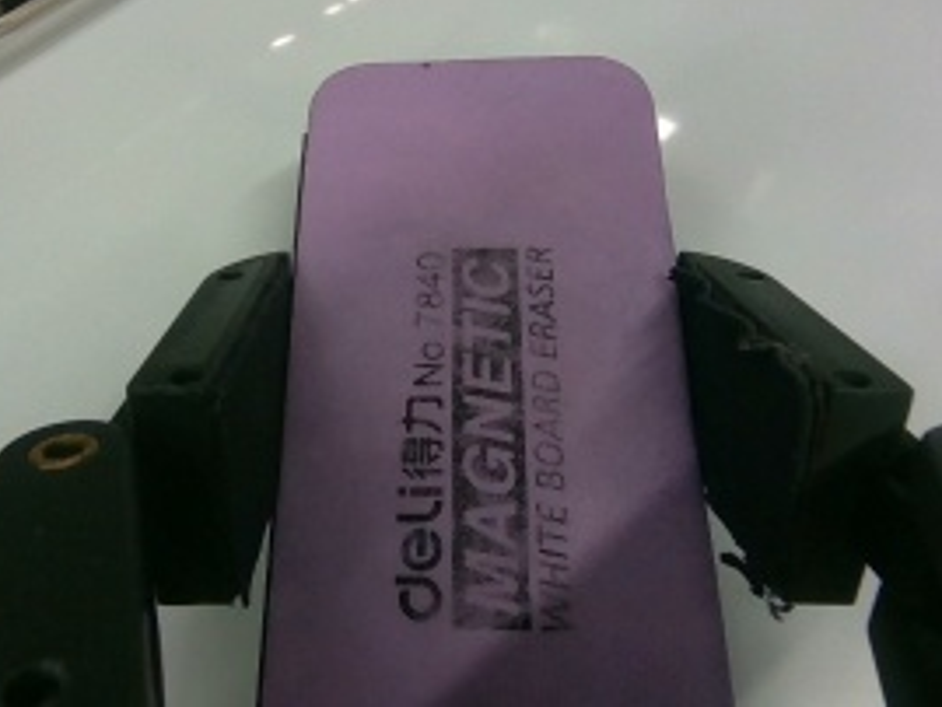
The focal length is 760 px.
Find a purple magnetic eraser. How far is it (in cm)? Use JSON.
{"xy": [495, 558], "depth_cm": 7.8}
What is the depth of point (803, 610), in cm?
10.6
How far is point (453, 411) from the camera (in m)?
0.084
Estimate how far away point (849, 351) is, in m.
0.071
